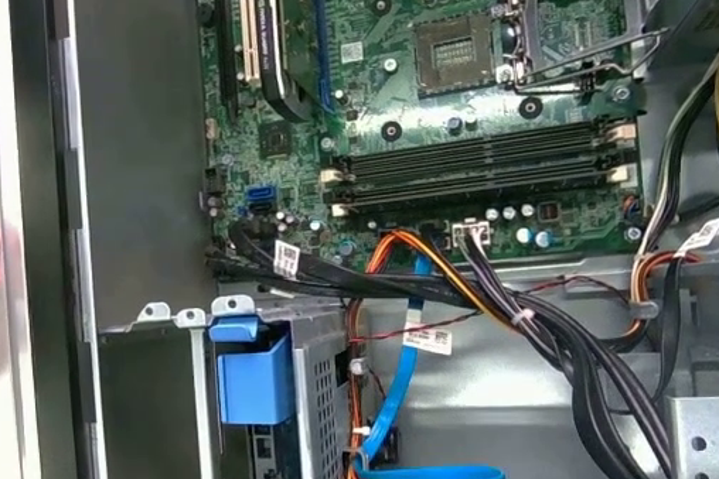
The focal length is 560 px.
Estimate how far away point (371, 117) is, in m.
0.33
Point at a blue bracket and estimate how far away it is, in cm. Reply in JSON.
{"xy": [254, 377], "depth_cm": 20.7}
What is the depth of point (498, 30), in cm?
30.6
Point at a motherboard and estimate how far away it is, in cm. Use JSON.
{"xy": [455, 88], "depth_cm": 31.3}
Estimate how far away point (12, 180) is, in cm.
45.3
